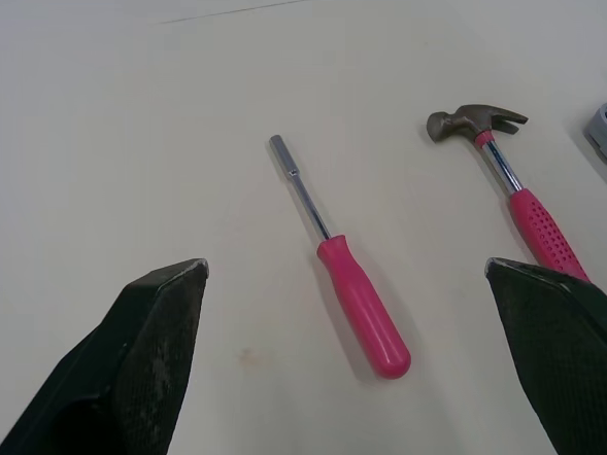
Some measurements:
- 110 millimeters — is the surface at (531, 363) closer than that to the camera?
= yes
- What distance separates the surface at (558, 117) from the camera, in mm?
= 321
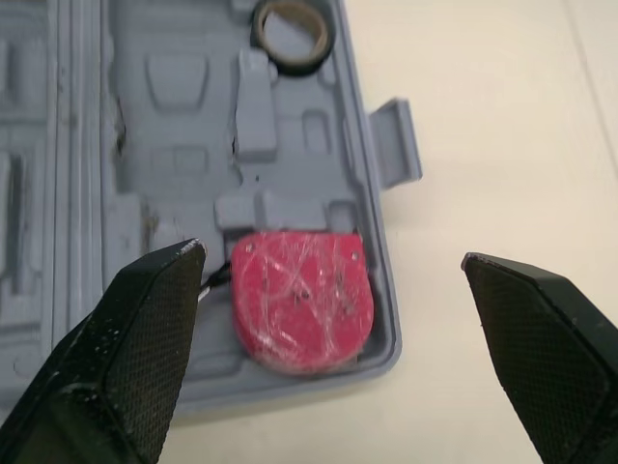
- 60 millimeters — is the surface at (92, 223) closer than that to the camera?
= no
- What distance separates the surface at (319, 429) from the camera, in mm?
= 162
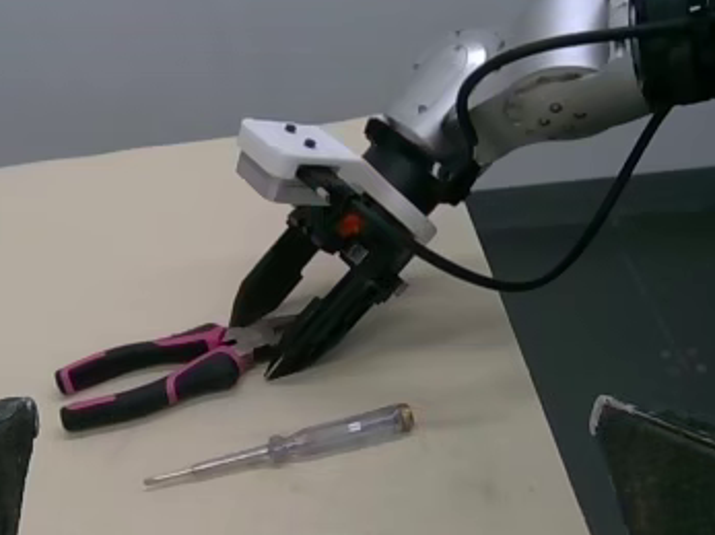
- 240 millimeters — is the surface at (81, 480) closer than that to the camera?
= no
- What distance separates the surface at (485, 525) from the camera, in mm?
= 344
